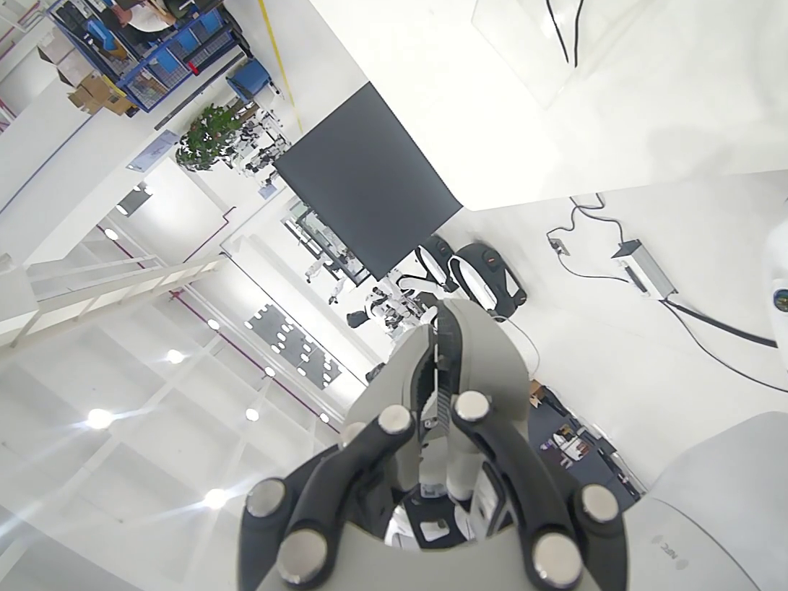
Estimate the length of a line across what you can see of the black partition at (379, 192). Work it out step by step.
Real span ≈ 77.4 cm
Opposite edges: (319, 123), (422, 242)
Apparent span = √((422 − 319)² + (242 − 123)²) = 157 px
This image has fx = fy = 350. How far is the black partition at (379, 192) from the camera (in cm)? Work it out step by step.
Depth = focal length × real span / apparent span = 350 × 77.4 / 157 = 172.5 cm
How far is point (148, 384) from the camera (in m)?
4.433
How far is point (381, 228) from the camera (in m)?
1.845
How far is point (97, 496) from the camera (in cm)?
320.3
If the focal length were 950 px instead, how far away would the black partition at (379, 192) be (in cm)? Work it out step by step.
Depth = focal length × real span / apparent span = 950 × 77.4 / 157 = 468.3 cm
